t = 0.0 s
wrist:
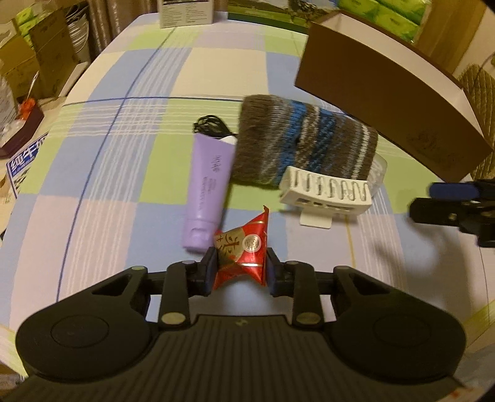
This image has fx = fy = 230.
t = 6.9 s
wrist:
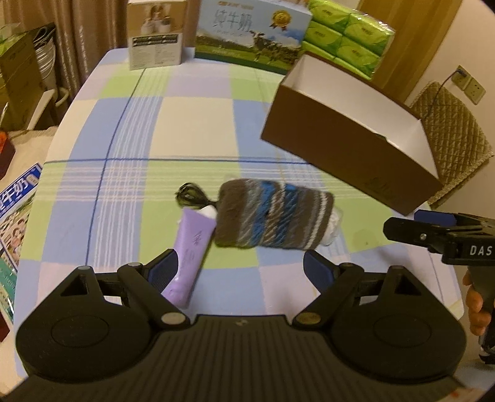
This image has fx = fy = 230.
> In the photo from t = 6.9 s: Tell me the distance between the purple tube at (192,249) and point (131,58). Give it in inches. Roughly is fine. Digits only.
19
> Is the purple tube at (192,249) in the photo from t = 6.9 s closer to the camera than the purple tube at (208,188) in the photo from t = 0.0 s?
no
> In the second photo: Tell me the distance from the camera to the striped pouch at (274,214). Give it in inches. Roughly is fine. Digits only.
10
